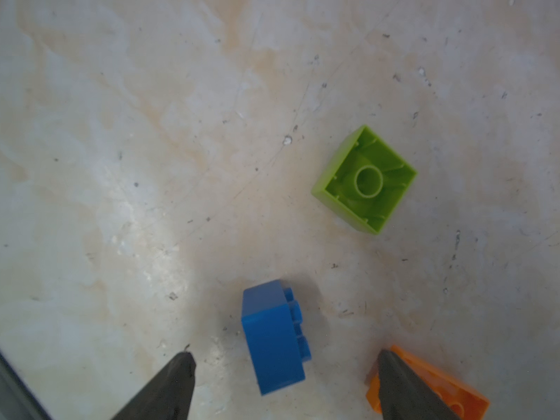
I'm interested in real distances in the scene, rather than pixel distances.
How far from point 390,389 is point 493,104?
14.7cm

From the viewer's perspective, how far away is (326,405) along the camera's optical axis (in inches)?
4.84

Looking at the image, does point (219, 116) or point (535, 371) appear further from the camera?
point (535, 371)

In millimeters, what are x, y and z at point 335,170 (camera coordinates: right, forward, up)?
(23, 96, 15)

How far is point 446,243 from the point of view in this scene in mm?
129

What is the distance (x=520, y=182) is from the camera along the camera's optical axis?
13.3 centimetres

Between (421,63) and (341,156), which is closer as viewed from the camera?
(341,156)

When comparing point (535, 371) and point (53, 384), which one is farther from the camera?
point (535, 371)

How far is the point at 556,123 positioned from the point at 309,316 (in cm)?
17.6

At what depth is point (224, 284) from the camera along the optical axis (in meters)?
0.11

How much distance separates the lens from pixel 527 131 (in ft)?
0.43

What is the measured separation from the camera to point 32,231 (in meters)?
0.10

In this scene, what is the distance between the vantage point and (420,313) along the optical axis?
12.8 centimetres

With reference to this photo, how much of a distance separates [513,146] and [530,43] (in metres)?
0.05

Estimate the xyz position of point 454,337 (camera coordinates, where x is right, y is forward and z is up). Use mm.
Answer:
(103, 131, -70)

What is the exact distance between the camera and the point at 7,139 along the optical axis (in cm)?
10.1

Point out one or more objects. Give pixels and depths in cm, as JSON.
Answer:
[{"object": "beige marbled tabletop", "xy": [138, 145], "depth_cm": 10.8}]

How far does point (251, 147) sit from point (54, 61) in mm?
85
